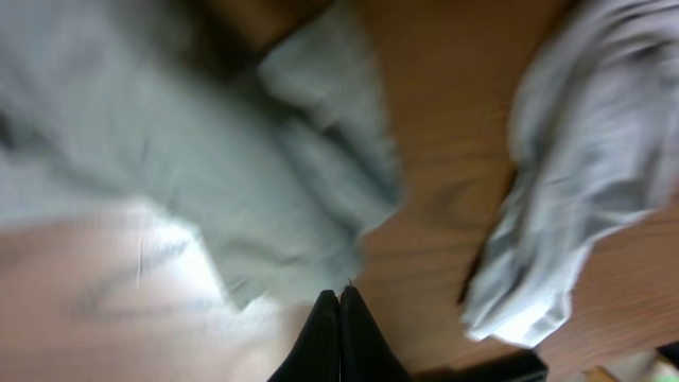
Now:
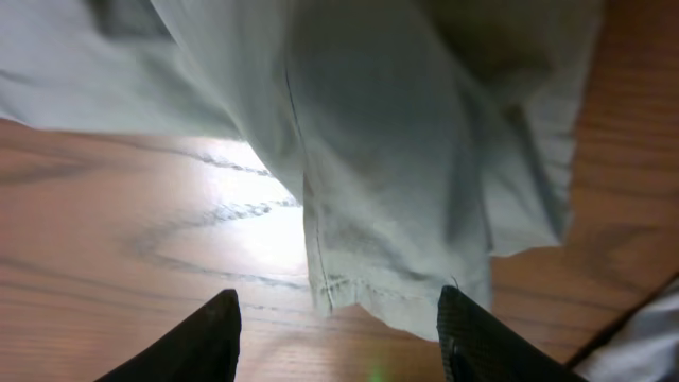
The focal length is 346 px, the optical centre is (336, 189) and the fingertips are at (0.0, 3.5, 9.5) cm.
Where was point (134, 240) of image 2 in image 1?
[79, 304]
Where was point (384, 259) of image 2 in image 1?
[263, 254]
